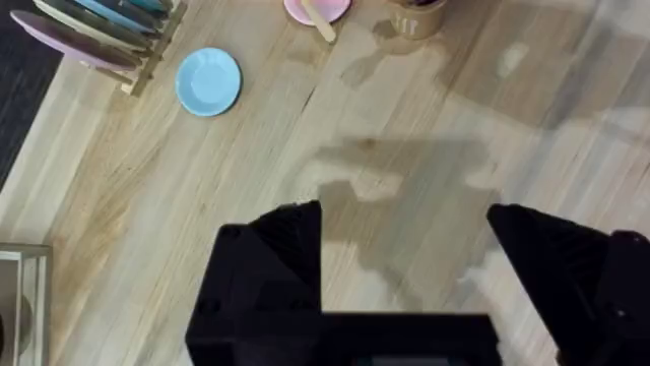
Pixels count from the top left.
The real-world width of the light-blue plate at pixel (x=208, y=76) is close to 8 centimetres.
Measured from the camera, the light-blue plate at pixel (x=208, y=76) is 43 centimetres away.
